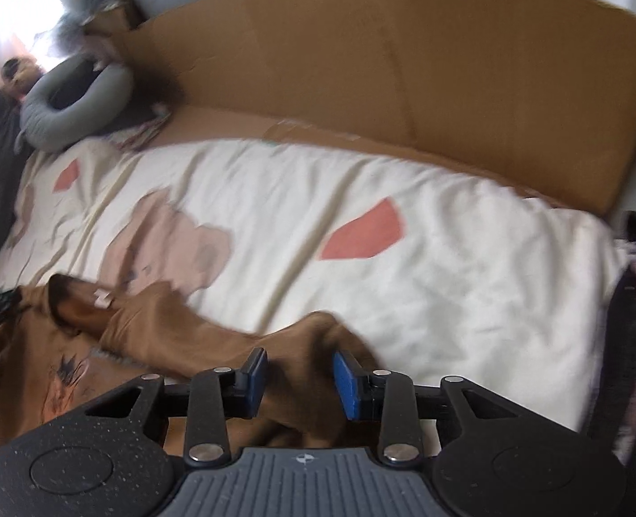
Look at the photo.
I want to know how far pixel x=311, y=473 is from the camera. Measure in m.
0.050

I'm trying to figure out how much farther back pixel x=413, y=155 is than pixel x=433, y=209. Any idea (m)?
0.067

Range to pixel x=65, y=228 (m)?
0.443

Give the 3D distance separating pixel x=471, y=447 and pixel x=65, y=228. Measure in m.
0.606

